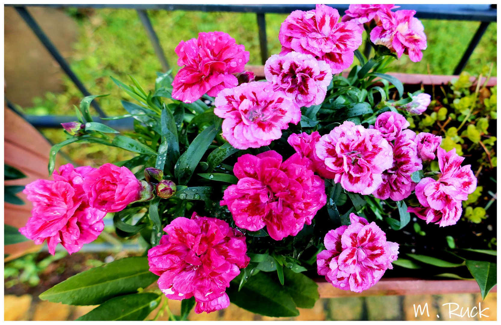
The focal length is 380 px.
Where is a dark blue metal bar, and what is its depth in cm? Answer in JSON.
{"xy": [423, 11], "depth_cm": 27.9}
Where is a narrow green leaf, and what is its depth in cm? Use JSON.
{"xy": [102, 282], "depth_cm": 24.4}
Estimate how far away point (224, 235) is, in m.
0.191
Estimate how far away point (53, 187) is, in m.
0.189
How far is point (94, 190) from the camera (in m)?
0.179
